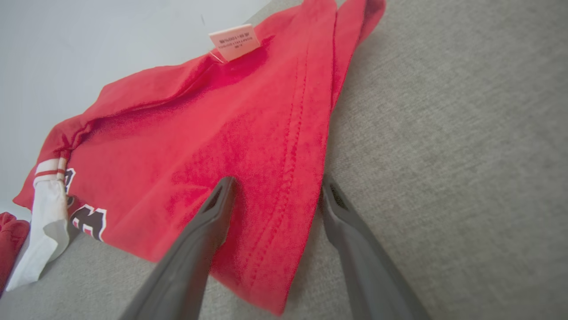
Say which is nearer to the lens: the small pale paper-like tag at (236, 41) or point (504, 28).
a. the small pale paper-like tag at (236, 41) b. point (504, 28)
b
In this photo, does point (278, 140) lie less than 20 cm from the point the shot was taken from?
a. Yes b. No
a
Between point (342, 153) and point (228, 84), what's closest to the camera?
a. point (228, 84) b. point (342, 153)
b
How far does the camera sit from point (510, 193)?
a. 3.5 cm b. 6.2 cm c. 10.9 cm
b
Guess how far point (444, 148) is from the lens.
a. 7.6 cm b. 3.6 cm c. 2.5 cm d. 5.2 cm
a
Determine whether point (411, 270) is located at a distance greater than 3 cm from the camera.
a. No b. Yes
b
